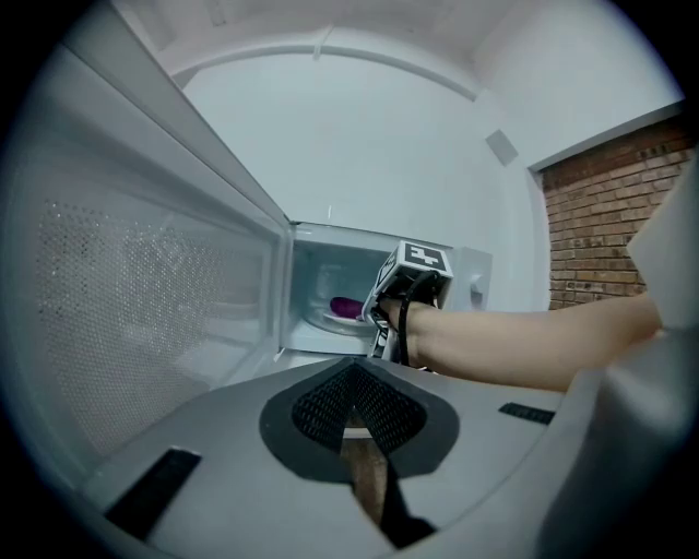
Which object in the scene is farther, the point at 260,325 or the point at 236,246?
the point at 260,325

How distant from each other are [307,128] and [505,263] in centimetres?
124.6

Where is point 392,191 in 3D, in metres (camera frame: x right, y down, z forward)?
(0.176, -0.364, 0.642)

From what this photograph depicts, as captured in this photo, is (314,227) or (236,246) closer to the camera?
(236,246)

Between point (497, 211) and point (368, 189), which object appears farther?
point (497, 211)

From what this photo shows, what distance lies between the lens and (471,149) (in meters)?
0.709

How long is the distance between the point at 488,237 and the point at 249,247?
3.364ft

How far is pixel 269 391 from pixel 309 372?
0.086 ft

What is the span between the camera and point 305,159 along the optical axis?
595mm

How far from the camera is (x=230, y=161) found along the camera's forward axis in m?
0.090

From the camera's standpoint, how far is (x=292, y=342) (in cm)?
29.3

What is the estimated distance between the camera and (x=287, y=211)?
23.16 inches

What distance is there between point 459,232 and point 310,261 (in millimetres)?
684

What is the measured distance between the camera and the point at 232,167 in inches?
3.71

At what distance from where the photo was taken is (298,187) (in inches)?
23.36

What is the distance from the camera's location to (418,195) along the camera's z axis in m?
0.658

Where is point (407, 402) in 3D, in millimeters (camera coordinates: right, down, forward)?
(26, 57, 62)

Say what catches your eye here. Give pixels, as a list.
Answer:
- eggplant (347, 306)
